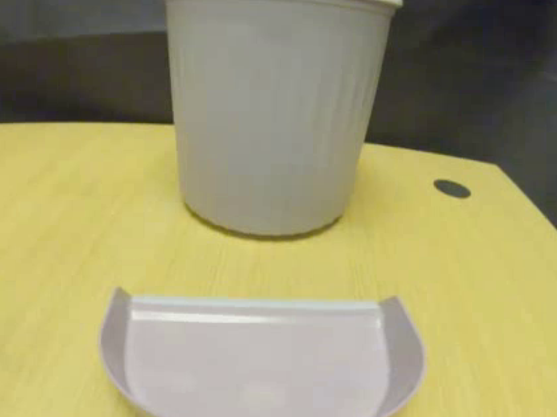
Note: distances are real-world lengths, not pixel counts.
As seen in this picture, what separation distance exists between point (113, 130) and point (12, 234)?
32.1cm

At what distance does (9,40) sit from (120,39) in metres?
0.214

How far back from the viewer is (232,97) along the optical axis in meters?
0.327

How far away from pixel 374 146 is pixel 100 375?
1.754ft

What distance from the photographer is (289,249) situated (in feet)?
1.273

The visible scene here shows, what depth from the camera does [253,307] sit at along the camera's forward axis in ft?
0.965

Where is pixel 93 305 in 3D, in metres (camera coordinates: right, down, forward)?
(-0.139, 0.079, 0.301)

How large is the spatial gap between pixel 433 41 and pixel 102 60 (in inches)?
20.10

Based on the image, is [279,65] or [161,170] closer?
[279,65]

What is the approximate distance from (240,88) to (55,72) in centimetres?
50.2

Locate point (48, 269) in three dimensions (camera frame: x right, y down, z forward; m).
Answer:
(-0.196, 0.053, 0.334)

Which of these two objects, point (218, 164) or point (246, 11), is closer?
point (246, 11)

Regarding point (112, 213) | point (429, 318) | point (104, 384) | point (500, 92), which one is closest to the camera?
point (104, 384)

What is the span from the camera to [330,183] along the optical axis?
1.208 feet

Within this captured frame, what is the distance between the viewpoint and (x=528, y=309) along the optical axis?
1.103ft

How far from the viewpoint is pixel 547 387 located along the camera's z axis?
0.256 meters

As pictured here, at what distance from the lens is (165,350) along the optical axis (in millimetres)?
262

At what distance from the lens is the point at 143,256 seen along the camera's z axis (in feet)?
1.192

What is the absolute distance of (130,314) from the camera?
0.283 m

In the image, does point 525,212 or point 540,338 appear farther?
point 525,212

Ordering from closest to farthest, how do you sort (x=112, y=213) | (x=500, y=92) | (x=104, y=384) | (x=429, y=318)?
(x=104, y=384), (x=429, y=318), (x=112, y=213), (x=500, y=92)

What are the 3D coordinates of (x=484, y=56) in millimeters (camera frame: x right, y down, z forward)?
(329, -288, 604)

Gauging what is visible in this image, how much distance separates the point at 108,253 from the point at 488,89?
2.052 ft
